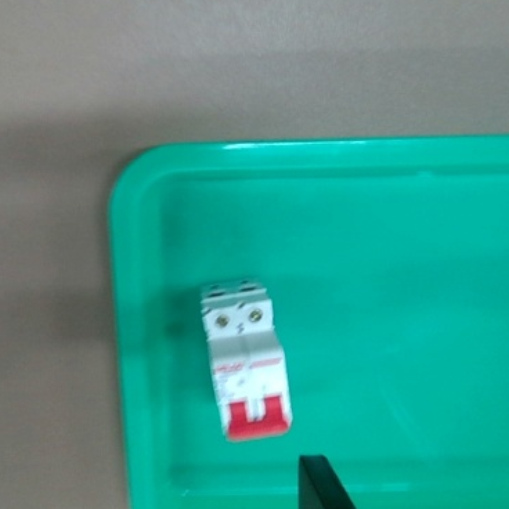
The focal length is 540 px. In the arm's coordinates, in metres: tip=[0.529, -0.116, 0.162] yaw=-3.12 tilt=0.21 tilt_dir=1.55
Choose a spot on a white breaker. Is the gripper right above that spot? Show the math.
White breaker: pixel (248, 363)
Where the gripper would land: (156, 291)
Offset right in the picture ≈ 0.047 m
Offset up in the picture ≈ -0.019 m
Picture right, in the arm's axes = (cos(yaw), sin(yaw)) = (cos(-3.12), sin(-3.12)) = (-1.000, -0.022)
Picture up, in the arm's axes = (-sin(yaw), cos(yaw)) = (0.022, -1.000)
Move = offset right × picture right + offset up × picture up = 0.047 × (-1.000, -0.022) + (-0.019) × (0.022, -1.000) = (-0.047, 0.018) m
Goal = tip + move = (0.529, -0.116) + (-0.047, 0.018) = (0.482, -0.098) m
Distance to move = √((-0.047)² + 0.018²) = 0.050 m
Lined up (within 0.02 m)? 0.050 ≥ 0.02, so no
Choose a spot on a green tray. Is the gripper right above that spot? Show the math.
Green tray: pixel (436, 270)
Where the gripper would land: (156, 291)
Offset right in the picture ≈ 0.165 m
Offset up in the picture ≈ 0.006 m
Picture right, in the arm's axes = (cos(yaw), sin(yaw)) = (cos(-3.12), sin(-3.12)) = (-1.000, -0.022)
Picture up, in the arm's axes = (-sin(yaw), cos(yaw)) = (0.022, -1.000)
Move = offset right × picture right + offset up × picture up = 0.165 × (-1.000, -0.022) + 0.006 × (0.022, -1.000) = (-0.165, -0.010) m
Goal = tip + move = (0.529, -0.116) + (-0.165, -0.010) = (0.364, -0.126) m
Distance to move = √((-0.165)² + (-0.010)²) = 0.165 m
Lined up (within 0.02 m)? 0.165 ≥ 0.02, so no
